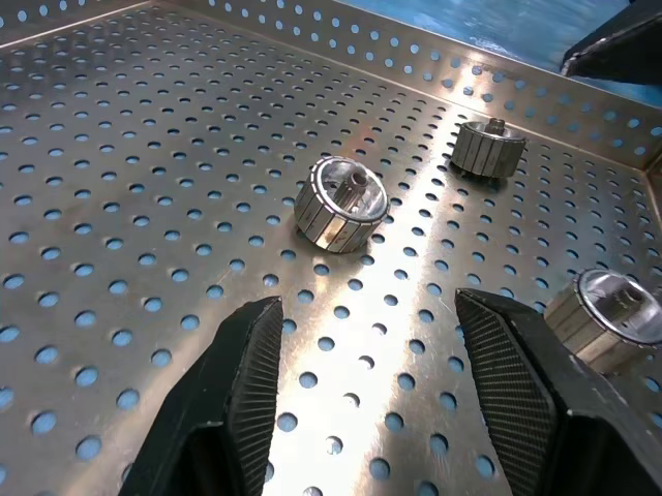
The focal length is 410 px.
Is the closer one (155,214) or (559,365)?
(559,365)

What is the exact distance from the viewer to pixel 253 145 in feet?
0.78

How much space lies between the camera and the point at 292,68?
1.017ft

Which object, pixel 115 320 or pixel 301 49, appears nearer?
pixel 115 320

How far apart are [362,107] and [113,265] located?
19.9cm

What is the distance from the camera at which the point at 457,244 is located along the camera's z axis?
21.3 centimetres

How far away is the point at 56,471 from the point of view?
117mm

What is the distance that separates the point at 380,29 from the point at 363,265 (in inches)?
7.73

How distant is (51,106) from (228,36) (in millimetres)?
155

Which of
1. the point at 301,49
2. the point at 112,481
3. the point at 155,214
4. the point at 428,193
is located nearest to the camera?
the point at 112,481

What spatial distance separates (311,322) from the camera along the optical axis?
0.17 meters

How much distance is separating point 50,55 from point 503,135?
28.9cm

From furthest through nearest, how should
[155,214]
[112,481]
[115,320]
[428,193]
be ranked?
[428,193] → [155,214] → [115,320] → [112,481]

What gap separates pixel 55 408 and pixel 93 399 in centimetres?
1.1

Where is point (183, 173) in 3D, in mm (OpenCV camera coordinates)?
(-76, -40, 210)

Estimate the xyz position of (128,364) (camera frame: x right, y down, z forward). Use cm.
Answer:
(-7.0, 4.0, 14.1)

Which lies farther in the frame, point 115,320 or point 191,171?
point 191,171

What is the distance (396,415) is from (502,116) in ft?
0.82

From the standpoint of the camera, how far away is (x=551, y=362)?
0.07 m

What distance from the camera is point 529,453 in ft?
0.22

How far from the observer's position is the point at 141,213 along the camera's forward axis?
18.6 centimetres

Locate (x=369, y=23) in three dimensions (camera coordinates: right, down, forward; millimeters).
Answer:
(28, -165, 293)

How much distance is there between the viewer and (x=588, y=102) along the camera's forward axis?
27.8cm
